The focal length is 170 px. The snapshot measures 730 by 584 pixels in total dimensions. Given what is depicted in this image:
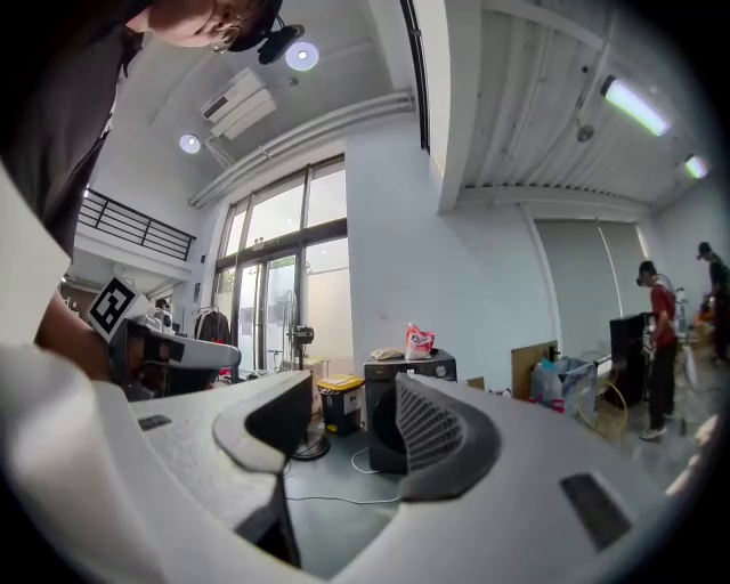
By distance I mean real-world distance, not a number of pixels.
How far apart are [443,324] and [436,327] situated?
0.267ft

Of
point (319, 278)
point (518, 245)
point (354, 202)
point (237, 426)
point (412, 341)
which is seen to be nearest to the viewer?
point (237, 426)

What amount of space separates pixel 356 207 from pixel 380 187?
0.445 metres

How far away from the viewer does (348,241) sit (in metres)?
2.175

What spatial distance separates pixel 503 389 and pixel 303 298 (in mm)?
2847

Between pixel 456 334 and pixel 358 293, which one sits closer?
pixel 456 334

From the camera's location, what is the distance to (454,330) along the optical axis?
65.29 inches

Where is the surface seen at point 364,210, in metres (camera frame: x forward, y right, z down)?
(2.203, 0.060, -1.066)

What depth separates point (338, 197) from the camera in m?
2.795

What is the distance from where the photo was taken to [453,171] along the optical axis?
4.178ft

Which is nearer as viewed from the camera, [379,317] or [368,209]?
[379,317]

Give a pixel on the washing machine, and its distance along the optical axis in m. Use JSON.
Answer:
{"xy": [381, 413], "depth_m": 0.996}

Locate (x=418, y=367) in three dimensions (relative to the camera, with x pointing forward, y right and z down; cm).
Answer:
(100.2, 36.5, 49.3)

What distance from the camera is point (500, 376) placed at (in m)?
1.418

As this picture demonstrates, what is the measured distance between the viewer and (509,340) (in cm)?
146.3

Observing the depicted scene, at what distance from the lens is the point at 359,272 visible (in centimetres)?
205.6

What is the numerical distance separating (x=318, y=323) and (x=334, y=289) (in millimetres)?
553

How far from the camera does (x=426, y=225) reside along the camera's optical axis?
76.32 inches
